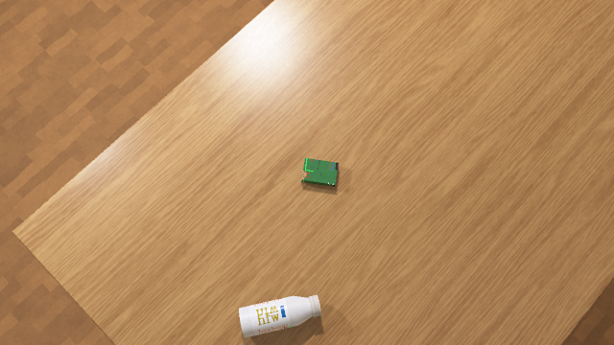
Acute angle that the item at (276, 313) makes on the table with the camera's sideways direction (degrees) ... 13
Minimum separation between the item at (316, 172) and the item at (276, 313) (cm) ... 17.0
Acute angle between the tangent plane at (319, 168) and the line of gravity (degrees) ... 90
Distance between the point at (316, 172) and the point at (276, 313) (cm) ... 22.2
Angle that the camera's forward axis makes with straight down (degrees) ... 14
